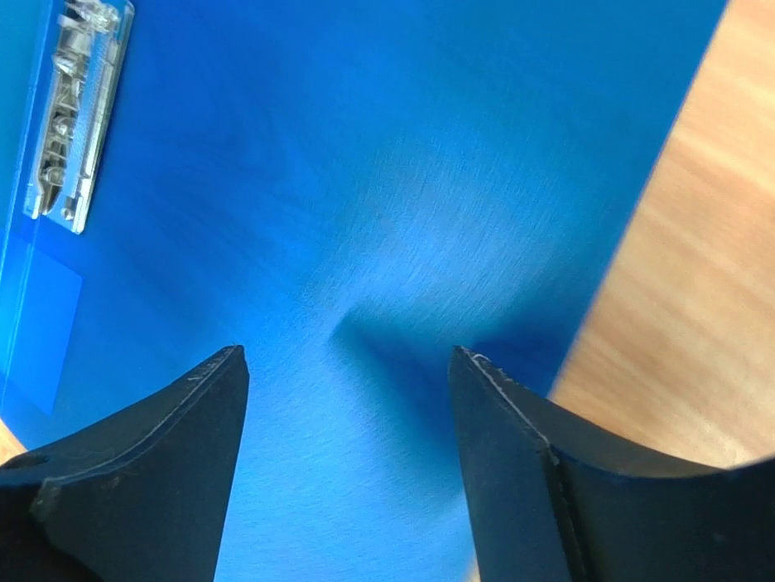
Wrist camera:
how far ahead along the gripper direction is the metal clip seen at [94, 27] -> Something like 148 millimeters.
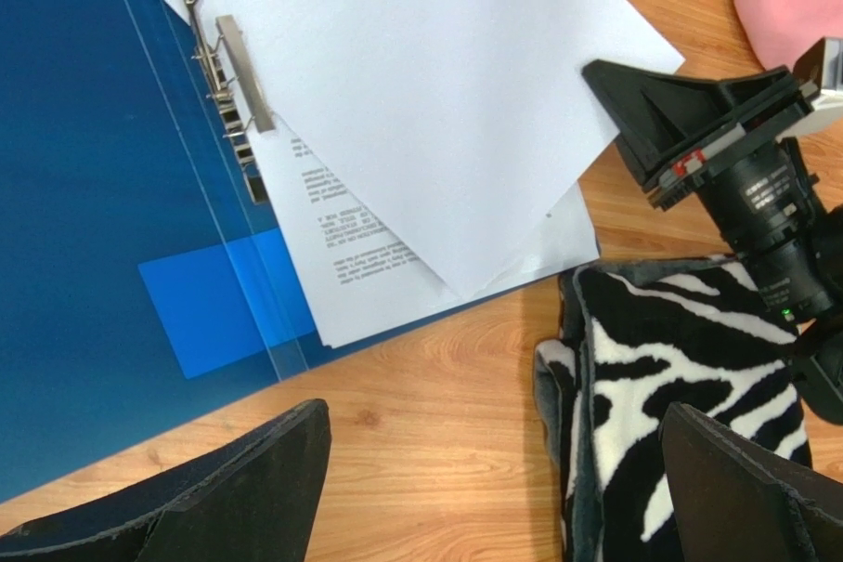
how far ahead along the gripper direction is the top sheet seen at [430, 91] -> Something like 324 millimeters.
